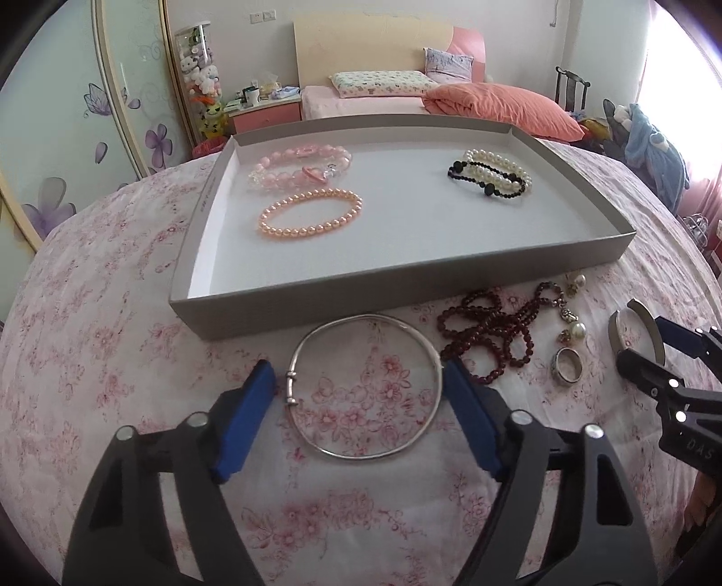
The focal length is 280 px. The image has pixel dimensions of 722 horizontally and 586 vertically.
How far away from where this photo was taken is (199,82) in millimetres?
1167

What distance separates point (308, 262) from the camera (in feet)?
0.524

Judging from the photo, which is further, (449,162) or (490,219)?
(449,162)

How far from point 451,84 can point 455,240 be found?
1310mm

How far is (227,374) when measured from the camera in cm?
12.0

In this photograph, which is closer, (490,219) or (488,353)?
(488,353)

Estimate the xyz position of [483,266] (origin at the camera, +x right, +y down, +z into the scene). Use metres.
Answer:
(0.060, -0.013, 0.125)

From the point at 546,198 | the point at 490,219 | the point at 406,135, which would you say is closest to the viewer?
the point at 490,219

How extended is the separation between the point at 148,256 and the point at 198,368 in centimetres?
12.1

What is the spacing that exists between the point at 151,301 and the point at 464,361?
0.191 m

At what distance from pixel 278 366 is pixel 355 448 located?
0.170 feet

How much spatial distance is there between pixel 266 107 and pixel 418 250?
176.8 cm

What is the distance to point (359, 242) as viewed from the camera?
0.555 feet

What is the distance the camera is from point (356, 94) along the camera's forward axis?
1315 mm

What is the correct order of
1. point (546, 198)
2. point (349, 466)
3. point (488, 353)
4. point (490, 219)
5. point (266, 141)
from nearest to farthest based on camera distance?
point (349, 466) → point (488, 353) → point (490, 219) → point (546, 198) → point (266, 141)

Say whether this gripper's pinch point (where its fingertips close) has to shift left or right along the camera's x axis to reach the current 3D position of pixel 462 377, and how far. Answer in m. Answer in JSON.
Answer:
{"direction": "right", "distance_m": 0.039}

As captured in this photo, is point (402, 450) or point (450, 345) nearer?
point (402, 450)

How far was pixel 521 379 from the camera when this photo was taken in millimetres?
115

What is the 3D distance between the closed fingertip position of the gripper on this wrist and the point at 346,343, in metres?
0.013

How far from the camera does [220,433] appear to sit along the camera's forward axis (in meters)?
0.069

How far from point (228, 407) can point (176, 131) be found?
6.870ft

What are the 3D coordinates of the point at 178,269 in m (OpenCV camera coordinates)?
(-0.090, -0.012, 0.116)

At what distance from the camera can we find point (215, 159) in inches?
10.49

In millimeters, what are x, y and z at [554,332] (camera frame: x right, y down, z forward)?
(112, 22, 130)

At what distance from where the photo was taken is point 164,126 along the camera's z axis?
46.08 inches

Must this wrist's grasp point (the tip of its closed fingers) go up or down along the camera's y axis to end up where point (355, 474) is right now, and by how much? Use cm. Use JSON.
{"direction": "down", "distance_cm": 3.8}

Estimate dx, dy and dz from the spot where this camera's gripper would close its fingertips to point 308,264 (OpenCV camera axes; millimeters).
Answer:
(-30, -52, 29)
